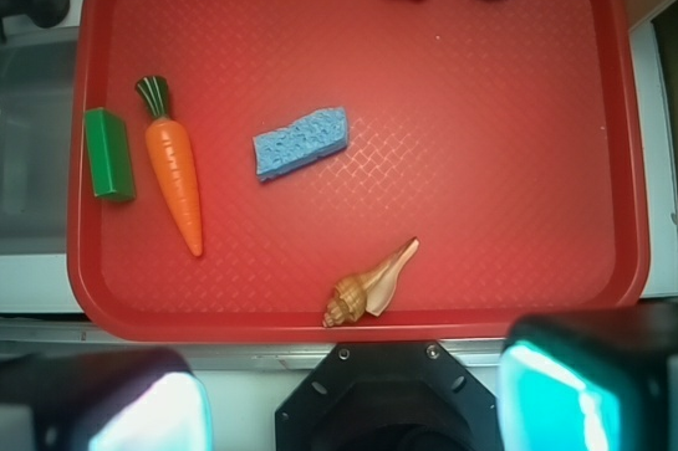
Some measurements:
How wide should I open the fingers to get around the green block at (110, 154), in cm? 2.6 cm
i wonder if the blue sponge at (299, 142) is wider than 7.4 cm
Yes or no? no
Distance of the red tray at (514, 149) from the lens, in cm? 30.1 cm
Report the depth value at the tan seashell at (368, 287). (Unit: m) 0.273 m
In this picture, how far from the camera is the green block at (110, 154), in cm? 27.5 cm
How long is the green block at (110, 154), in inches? 2.6 in
